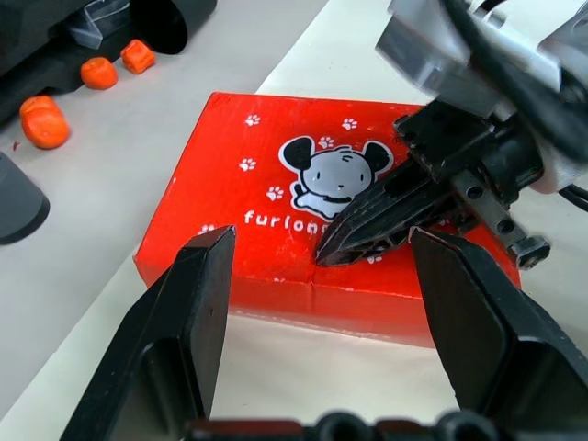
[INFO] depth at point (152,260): 18.1 centimetres
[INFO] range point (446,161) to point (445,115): 2.2 centimetres
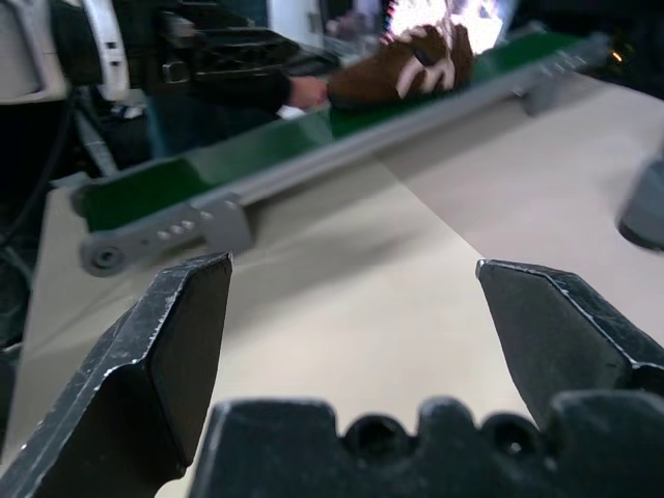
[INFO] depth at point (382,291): 34.1 centimetres
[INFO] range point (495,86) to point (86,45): 42.6 centimetres
